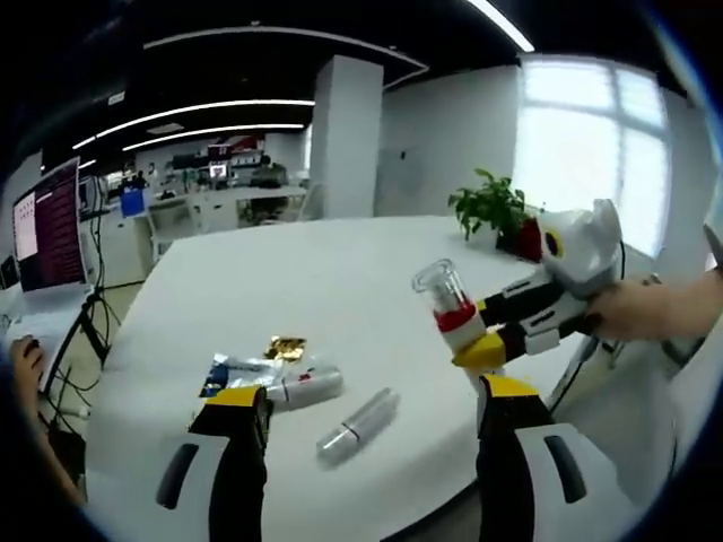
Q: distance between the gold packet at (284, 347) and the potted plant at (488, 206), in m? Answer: 0.913 m.
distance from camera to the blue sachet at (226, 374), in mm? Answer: 298 mm.
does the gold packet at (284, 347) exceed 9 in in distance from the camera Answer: Yes.
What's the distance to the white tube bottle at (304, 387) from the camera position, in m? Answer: 0.281 m.
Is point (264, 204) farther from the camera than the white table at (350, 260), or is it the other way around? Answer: Point (264, 204).
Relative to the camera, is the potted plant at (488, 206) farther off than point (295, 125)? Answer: No.
